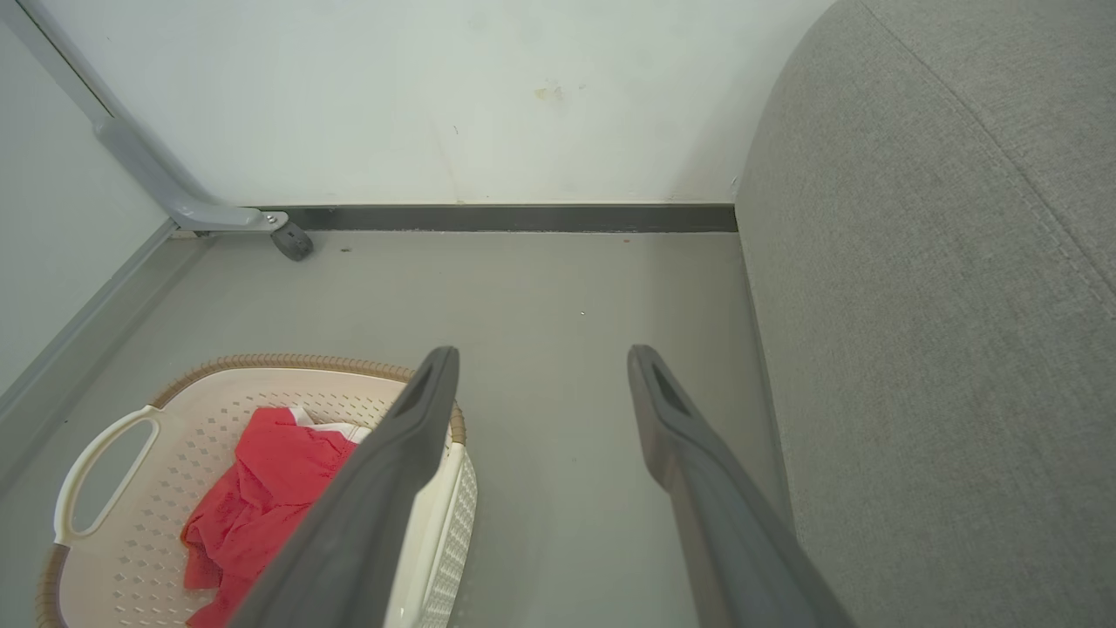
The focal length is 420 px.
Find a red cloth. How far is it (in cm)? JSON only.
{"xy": [254, 507], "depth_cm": 39.4}
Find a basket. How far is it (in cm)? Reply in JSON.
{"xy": [110, 585], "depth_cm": 31.1}
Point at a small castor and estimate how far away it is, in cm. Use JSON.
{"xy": [289, 236], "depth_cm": 64.6}
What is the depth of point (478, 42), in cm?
46.1
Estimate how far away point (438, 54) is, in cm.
47.7
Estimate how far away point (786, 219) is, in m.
0.341
